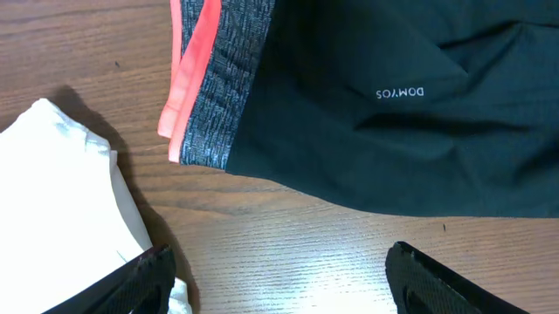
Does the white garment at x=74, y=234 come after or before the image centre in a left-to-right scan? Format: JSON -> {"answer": "before"}
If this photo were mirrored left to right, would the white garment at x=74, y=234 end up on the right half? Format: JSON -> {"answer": "yes"}
